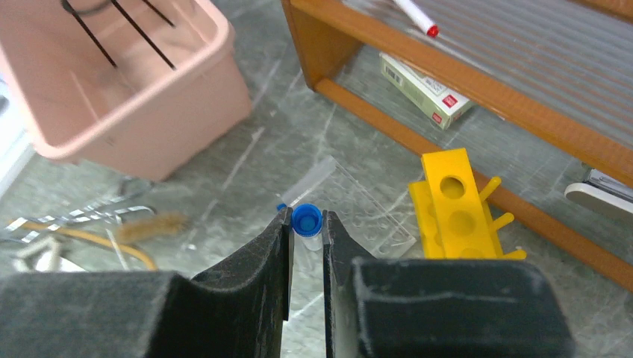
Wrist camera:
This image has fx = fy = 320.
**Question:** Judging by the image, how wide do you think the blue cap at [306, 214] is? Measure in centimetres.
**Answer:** 1.3

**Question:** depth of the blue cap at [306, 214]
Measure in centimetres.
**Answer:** 13.7

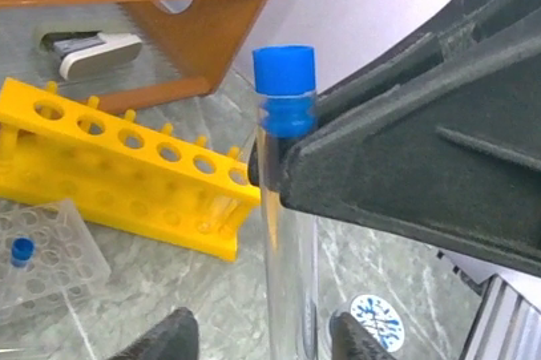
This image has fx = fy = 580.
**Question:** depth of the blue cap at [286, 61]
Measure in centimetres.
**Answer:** 11.2

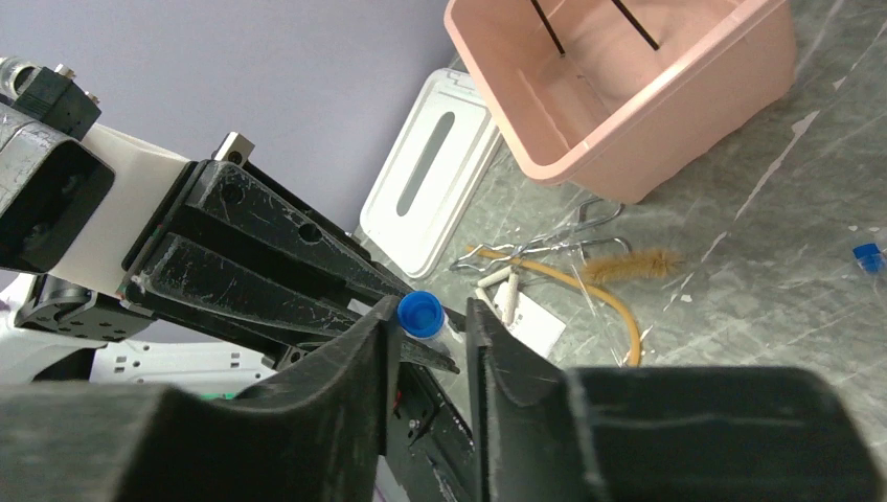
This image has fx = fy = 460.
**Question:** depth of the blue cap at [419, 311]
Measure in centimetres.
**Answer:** 13.1

